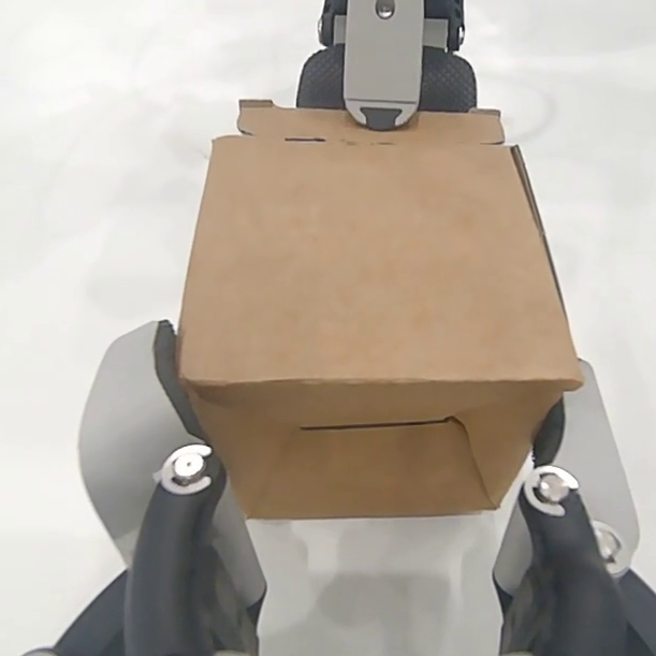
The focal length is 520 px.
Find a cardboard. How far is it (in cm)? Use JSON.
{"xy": [379, 352], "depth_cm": 9.9}
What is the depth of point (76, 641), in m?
0.08
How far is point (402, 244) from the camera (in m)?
0.12
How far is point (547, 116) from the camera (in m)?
0.30
